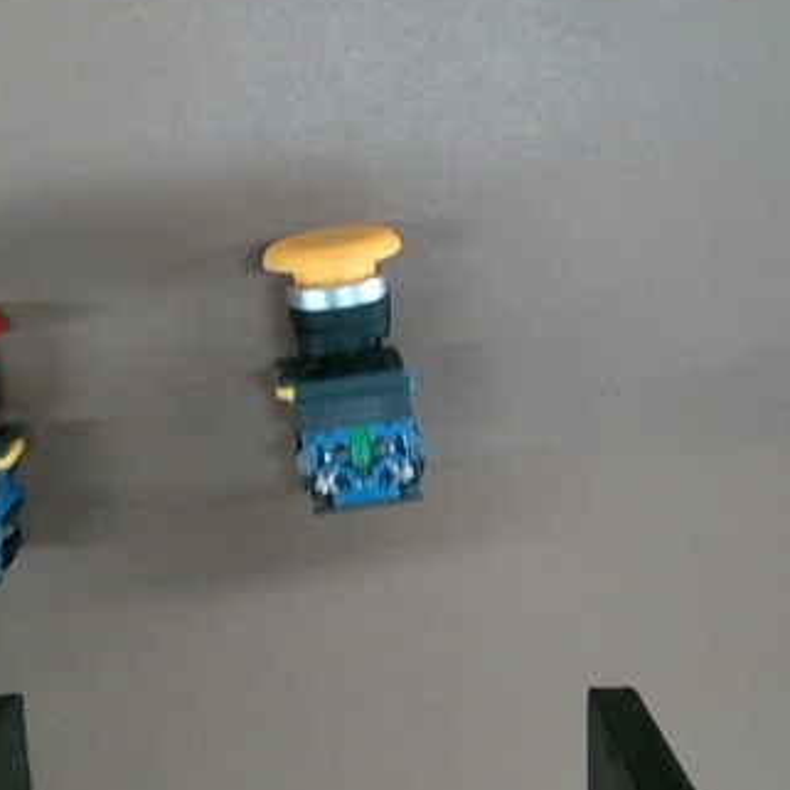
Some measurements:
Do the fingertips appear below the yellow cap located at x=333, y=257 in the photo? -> yes
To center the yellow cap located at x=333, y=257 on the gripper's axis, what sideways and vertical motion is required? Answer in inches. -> right: 0.1 and up: 3.0
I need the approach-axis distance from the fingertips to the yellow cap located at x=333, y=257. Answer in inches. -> 4.3
